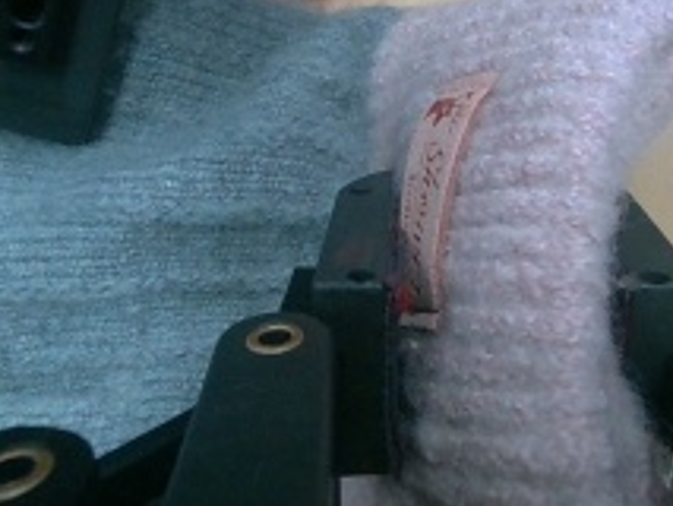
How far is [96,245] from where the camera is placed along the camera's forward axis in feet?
0.366

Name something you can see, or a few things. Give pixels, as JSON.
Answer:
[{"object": "grey knit", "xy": [137, 191]}, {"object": "pale lilac cuff", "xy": [535, 305]}]

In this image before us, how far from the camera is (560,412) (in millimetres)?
71

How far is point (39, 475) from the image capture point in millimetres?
60

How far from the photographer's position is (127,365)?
11.2 centimetres

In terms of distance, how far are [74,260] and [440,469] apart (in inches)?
2.58

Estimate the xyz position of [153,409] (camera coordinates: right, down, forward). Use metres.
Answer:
(-0.028, 0.024, 0.110)

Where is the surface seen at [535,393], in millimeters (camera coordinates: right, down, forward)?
(22, 15, 73)

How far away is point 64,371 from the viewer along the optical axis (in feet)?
0.365

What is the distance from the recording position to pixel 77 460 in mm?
61

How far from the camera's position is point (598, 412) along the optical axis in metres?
0.071

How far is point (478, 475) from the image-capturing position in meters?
0.076
